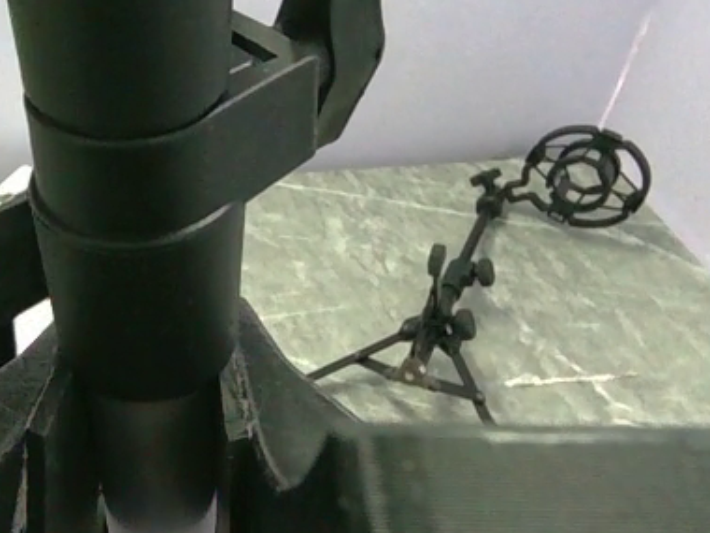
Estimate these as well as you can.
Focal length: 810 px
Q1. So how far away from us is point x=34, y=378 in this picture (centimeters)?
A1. approximately 9.7 centimeters

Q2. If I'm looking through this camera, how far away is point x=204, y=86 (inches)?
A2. approximately 3.4 inches

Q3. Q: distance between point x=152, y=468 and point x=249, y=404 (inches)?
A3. approximately 1.4 inches

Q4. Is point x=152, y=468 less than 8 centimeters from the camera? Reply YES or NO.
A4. NO

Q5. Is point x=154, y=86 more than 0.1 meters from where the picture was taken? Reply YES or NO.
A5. NO

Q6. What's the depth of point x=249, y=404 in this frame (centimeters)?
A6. approximately 9.4 centimeters

